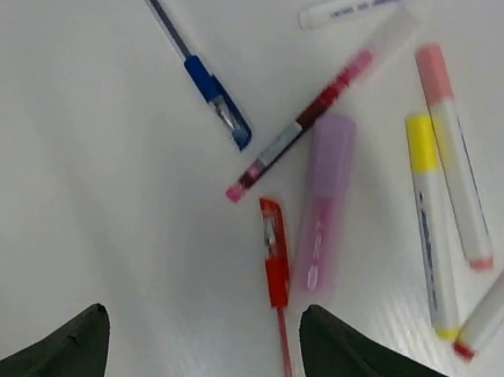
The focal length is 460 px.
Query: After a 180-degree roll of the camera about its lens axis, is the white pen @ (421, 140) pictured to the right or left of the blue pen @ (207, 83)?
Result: left
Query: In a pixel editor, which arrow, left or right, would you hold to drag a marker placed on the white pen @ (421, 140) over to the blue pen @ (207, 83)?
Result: left
